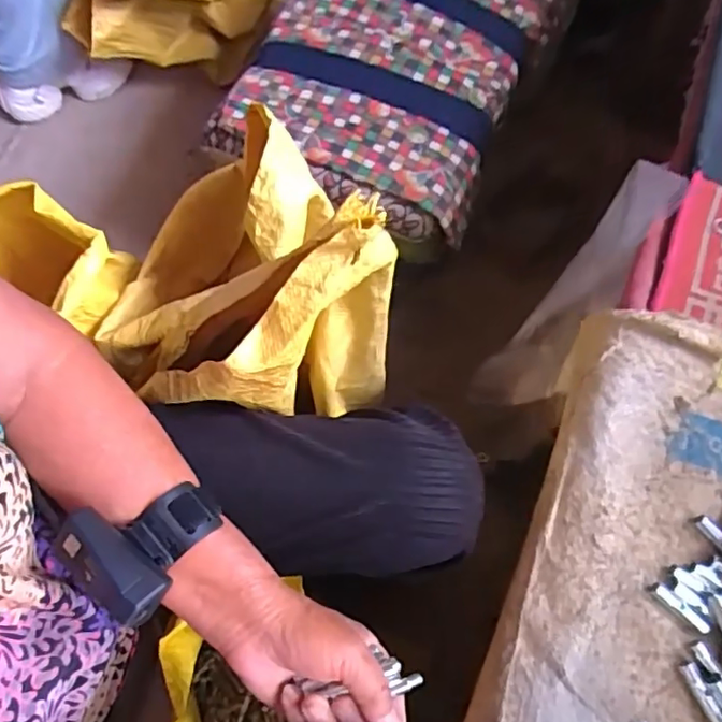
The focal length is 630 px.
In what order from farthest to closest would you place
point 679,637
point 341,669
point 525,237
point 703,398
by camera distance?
1. point 525,237
2. point 703,398
3. point 679,637
4. point 341,669

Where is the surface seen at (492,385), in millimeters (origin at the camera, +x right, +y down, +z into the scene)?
(118, 28, 593)

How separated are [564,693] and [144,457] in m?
0.31

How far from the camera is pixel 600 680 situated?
39.9 centimetres

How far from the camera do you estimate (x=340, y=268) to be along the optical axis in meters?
0.41

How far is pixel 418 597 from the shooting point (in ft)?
2.80

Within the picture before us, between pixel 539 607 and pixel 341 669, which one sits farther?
pixel 539 607

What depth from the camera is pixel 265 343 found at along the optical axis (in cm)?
42.3

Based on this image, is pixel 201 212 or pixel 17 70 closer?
pixel 201 212

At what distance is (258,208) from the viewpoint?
1.757ft

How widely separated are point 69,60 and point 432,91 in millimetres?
689

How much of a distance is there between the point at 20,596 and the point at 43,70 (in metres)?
1.06

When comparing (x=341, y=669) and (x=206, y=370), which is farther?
(x=206, y=370)

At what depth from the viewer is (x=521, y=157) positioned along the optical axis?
45.63 inches

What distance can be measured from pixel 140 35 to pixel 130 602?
1.01 m

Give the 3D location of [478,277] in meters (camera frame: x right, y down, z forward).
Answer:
(0.176, -0.117, 1.028)

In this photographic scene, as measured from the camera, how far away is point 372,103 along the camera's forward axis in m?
0.80

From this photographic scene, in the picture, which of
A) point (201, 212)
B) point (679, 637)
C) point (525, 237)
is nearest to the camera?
point (679, 637)

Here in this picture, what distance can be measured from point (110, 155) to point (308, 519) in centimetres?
106.4

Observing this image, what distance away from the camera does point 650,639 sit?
41.2 centimetres

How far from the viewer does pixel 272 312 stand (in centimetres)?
41.9

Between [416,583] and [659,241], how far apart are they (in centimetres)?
55.4

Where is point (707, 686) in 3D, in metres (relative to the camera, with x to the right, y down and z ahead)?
(0.222, 0.211, 0.396)
